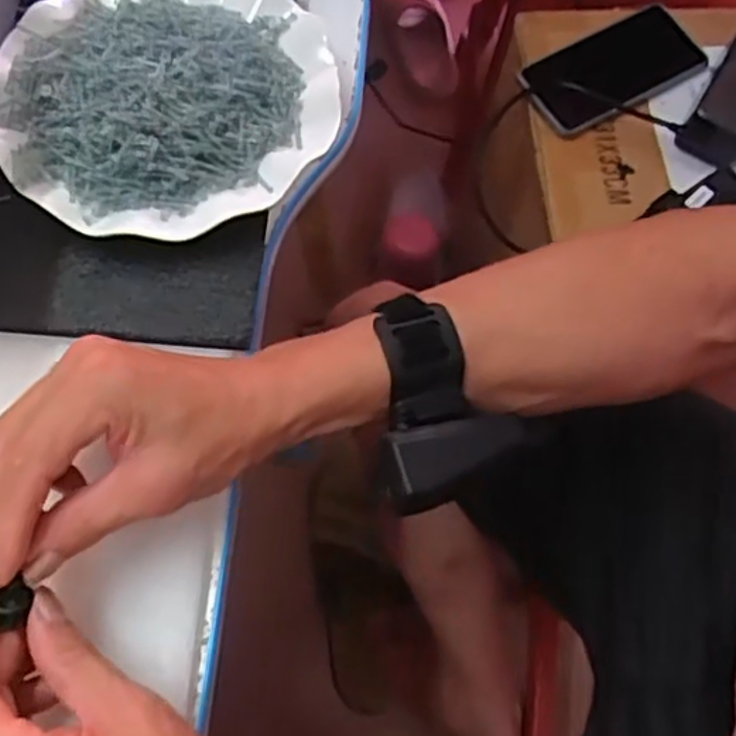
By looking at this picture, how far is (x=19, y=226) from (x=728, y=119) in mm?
563

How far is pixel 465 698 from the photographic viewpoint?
797mm

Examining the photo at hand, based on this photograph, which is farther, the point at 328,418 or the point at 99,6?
the point at 99,6

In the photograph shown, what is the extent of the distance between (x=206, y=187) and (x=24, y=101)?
0.368 feet

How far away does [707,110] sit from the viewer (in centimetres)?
68.1

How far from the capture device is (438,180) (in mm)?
1199

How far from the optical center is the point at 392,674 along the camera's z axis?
3.160ft

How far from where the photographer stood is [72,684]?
31.5 centimetres

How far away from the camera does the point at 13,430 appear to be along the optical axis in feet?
1.048

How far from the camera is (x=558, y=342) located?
1.289ft

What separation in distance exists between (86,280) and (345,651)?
662mm

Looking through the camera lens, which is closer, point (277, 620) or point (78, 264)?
point (78, 264)

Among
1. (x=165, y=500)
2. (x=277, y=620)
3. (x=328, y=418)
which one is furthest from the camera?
(x=277, y=620)

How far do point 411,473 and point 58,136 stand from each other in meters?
0.242

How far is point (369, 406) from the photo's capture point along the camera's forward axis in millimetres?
382

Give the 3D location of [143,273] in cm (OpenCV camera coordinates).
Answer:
(-11.5, -4.8, 41.6)

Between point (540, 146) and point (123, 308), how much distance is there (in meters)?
0.434

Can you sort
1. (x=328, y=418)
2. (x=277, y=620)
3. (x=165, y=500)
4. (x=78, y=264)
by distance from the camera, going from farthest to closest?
(x=277, y=620), (x=78, y=264), (x=328, y=418), (x=165, y=500)

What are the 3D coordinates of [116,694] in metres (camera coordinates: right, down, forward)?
(-0.094, 0.121, 0.317)

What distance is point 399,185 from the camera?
116.8 cm

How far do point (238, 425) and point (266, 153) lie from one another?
158 mm

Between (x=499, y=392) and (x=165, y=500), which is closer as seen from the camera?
(x=165, y=500)

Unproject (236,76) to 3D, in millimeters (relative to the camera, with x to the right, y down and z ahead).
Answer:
(-69, -153, 423)
